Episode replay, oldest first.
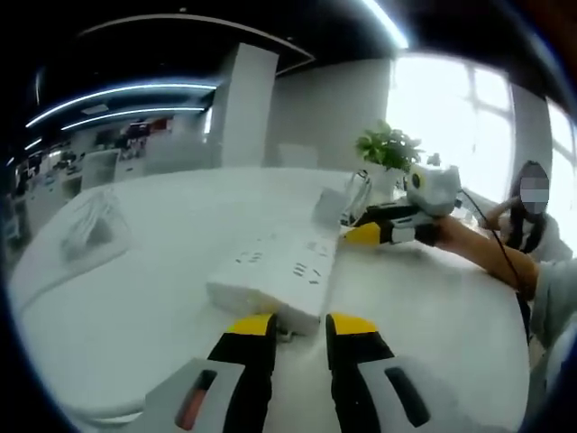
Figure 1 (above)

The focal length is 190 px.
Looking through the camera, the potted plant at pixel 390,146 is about 0.68 meters away.
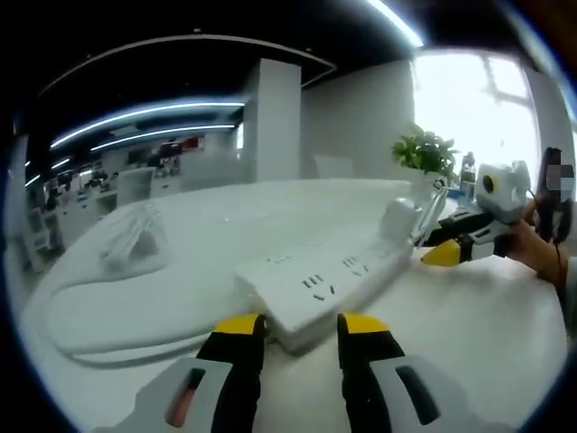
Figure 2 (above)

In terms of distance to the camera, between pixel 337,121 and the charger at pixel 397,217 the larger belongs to pixel 337,121.
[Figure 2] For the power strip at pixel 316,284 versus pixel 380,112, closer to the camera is the power strip at pixel 316,284.
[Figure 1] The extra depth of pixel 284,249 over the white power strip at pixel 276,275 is 0.03 meters.
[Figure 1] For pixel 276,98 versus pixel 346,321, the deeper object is pixel 276,98.
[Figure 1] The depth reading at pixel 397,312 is 0.15 meters.
